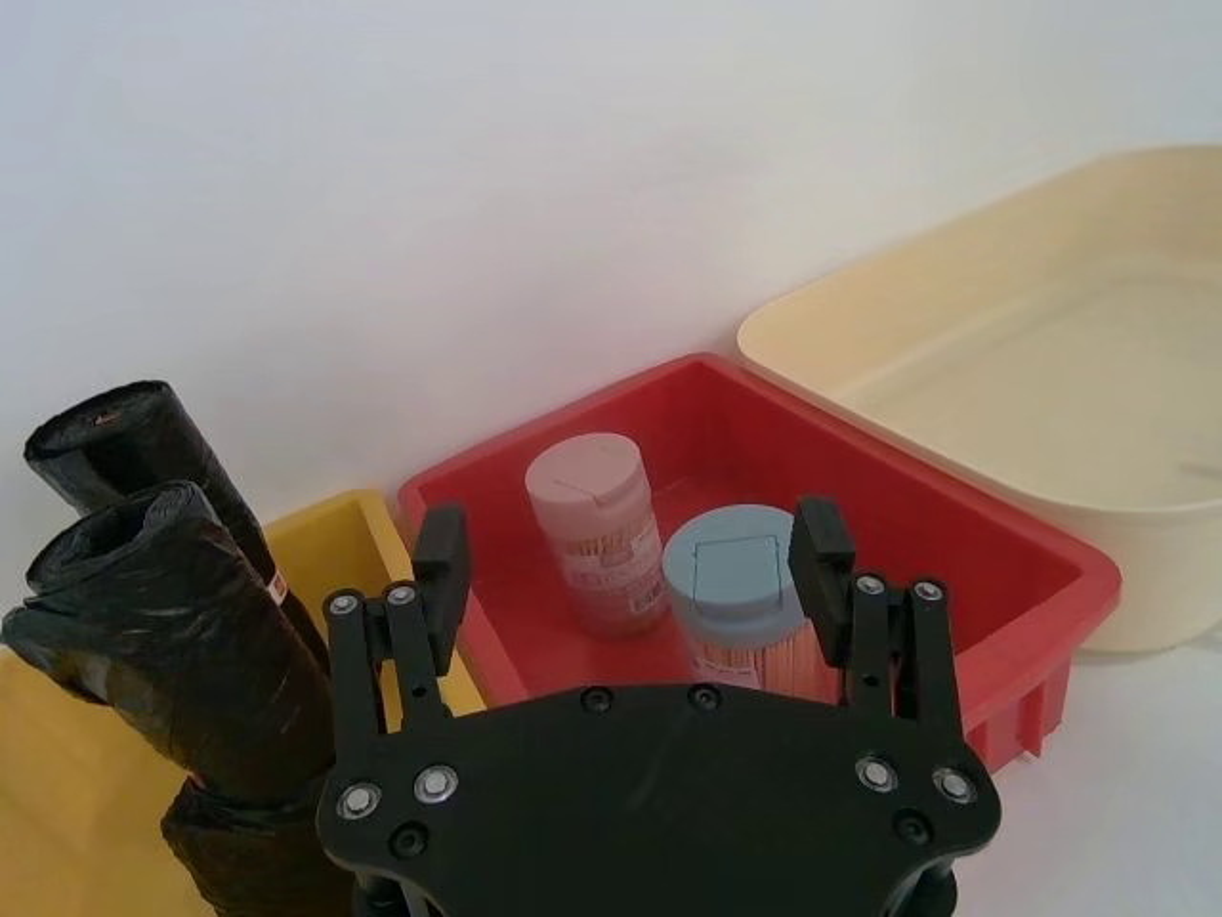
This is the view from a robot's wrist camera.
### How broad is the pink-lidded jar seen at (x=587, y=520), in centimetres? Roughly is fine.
I'd put it at 5 cm.

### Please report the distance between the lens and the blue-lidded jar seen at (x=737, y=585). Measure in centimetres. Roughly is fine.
24 cm, roughly.

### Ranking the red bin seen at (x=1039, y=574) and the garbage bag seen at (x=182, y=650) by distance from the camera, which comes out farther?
The red bin is deeper.

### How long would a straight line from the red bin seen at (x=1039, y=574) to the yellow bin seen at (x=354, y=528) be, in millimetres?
Roughly 291 mm.

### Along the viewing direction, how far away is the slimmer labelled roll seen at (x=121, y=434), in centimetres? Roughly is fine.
It's about 25 cm away.

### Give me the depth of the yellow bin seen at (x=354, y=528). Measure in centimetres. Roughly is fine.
36 cm or so.

